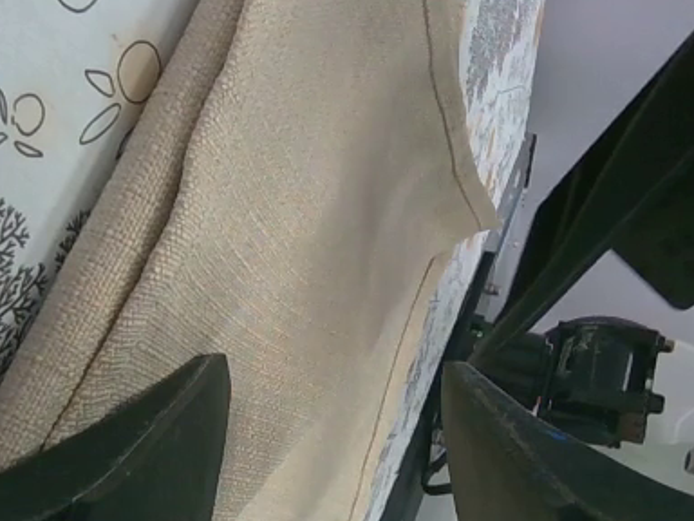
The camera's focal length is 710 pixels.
the cloth at x=284, y=207 distance from fingertips - 3.9 cm.
